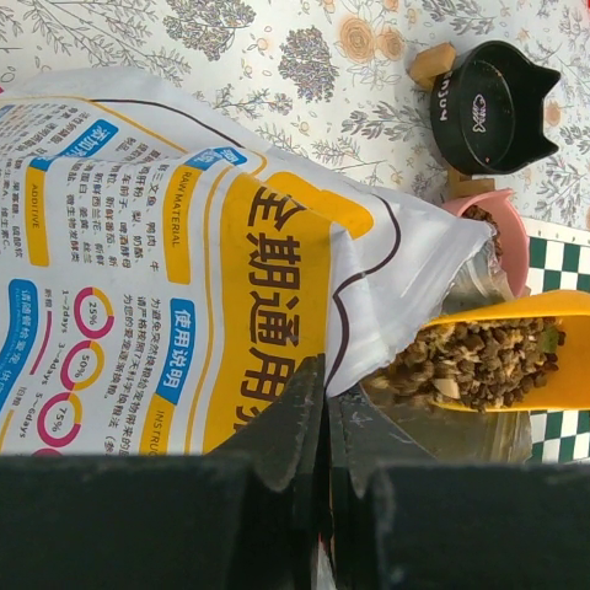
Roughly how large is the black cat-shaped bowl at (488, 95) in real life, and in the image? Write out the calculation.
Real size: about 12.6 cm
Edge pixels: (495, 41), (495, 173)
Apparent size = 173 - 41 = 132 px
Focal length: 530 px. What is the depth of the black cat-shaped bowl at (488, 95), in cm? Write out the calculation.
Depth = focal length * real size / apparent size = 530 * 12.6 / 132 = 50.6 cm
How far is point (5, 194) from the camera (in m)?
0.194
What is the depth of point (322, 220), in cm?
14.3
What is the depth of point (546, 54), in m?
0.628
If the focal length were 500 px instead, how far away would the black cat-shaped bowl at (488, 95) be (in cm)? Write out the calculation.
Depth = focal length * real size / apparent size = 500 * 12.6 / 132 = 47.7 cm
